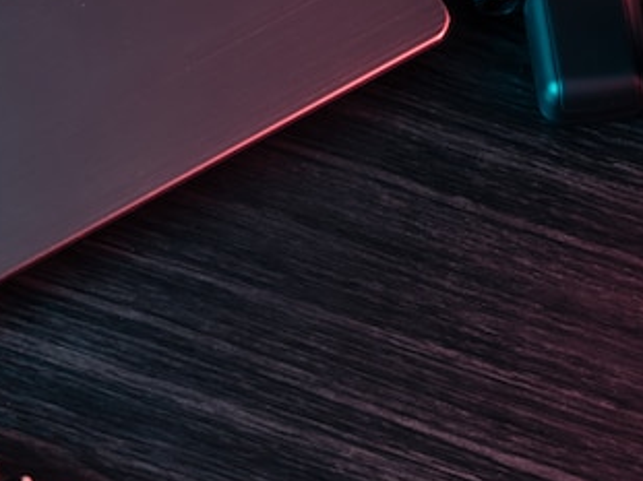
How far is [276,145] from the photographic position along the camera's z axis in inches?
26.3

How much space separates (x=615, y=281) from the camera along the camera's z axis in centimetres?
62

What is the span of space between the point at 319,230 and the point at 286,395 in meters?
0.07

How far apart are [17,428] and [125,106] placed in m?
0.14

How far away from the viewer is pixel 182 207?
26.1 inches

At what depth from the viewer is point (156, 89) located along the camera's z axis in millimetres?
655

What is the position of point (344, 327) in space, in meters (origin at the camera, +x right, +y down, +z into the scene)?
(0.01, 0.04, 0.63)

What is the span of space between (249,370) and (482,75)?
0.54 ft

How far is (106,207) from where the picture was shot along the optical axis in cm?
64

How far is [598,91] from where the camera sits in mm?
623

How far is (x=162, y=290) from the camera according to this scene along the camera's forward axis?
25.6 inches

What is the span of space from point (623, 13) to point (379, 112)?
0.38 feet

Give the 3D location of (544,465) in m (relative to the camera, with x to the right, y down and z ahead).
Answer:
(0.09, 0.09, 0.60)

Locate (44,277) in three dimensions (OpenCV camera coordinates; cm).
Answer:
(-12, 2, 66)

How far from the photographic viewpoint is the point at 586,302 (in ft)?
2.04

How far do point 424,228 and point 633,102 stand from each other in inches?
4.1

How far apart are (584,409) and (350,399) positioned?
0.32ft

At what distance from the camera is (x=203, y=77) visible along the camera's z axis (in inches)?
25.8
